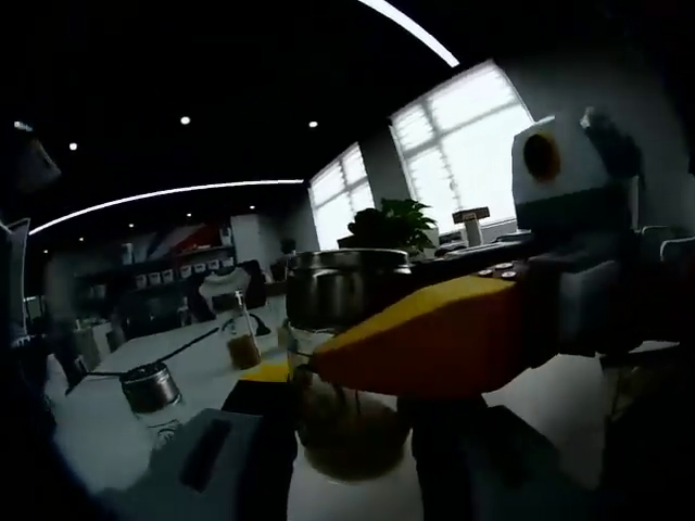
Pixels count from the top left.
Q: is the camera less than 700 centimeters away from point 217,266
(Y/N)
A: Y
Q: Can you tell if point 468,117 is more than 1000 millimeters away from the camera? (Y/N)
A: Y
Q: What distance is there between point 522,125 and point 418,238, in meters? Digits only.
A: 1.893
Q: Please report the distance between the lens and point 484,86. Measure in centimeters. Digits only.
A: 163.2
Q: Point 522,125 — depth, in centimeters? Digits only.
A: 148.7
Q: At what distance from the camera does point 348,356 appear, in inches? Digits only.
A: 1.8
